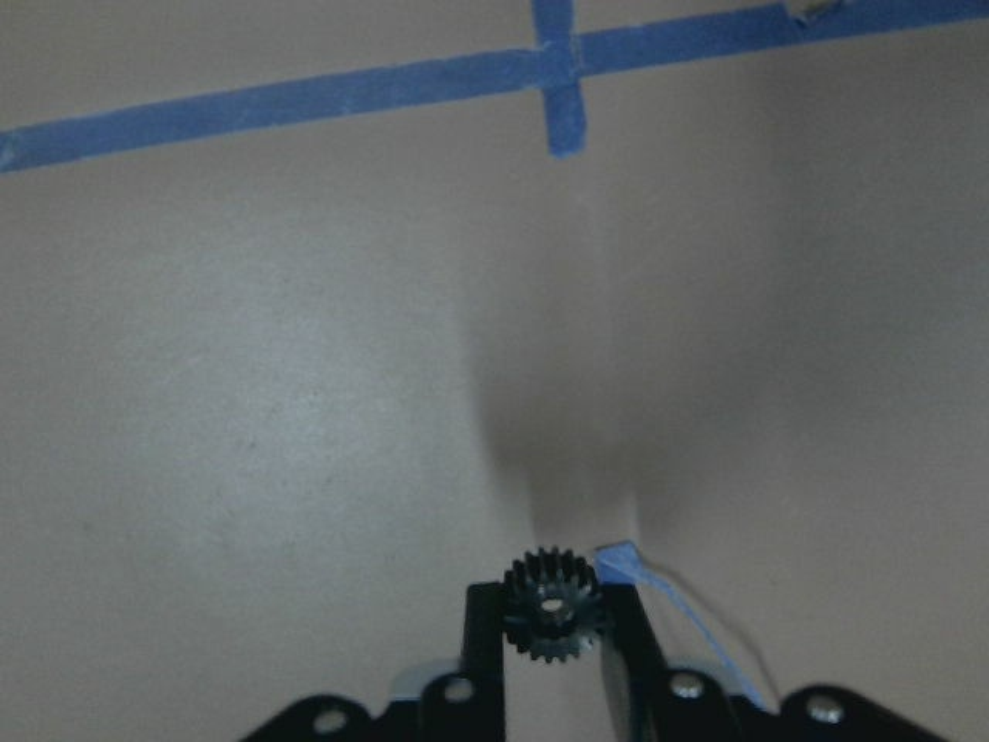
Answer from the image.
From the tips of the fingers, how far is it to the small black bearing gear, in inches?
0.4
